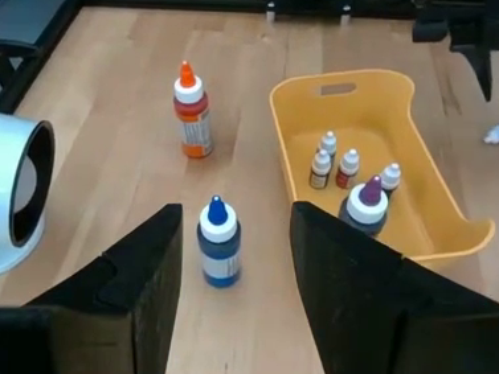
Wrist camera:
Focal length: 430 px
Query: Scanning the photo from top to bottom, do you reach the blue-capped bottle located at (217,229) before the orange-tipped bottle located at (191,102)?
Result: no
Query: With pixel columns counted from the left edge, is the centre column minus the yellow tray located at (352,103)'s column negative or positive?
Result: negative
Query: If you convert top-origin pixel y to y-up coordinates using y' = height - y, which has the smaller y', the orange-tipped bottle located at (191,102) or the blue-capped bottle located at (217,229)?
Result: the blue-capped bottle
